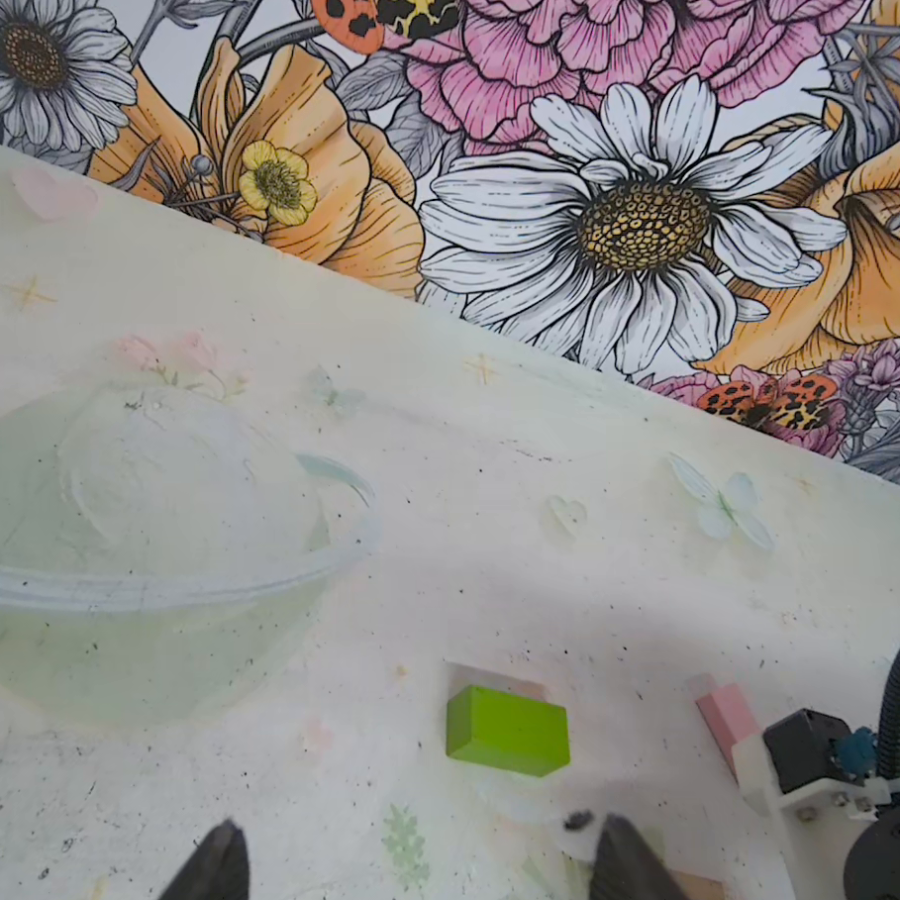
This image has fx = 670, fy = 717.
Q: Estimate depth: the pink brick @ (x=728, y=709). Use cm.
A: 44.8
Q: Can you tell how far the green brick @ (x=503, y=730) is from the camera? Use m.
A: 0.350
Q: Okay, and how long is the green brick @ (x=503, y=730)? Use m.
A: 0.068
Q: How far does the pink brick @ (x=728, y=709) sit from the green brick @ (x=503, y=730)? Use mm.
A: 191
